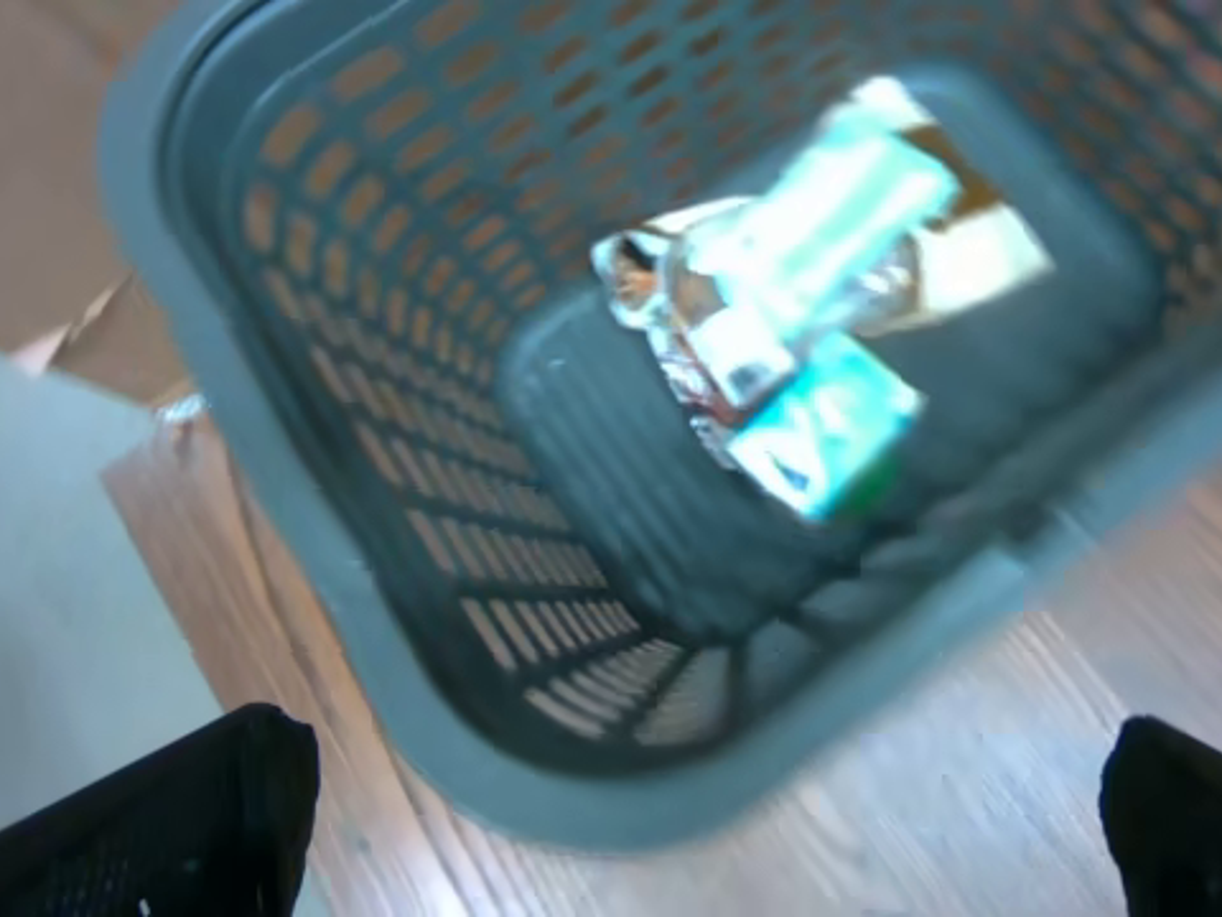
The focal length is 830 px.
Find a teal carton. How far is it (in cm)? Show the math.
Location: (813, 444)
Endpoints: (775, 496), (890, 370)
Size in pixels = √((890 − 775)² + (496 − 370)²) = 171 px
Actual size ≈ 7.4 cm
Depth = focal length × actual size ÷ size in pixels = 830 × 7.4 ÷ 171 = 35.9 cm
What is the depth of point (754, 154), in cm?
49.6
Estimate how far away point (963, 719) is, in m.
0.462
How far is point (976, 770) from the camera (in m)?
0.456
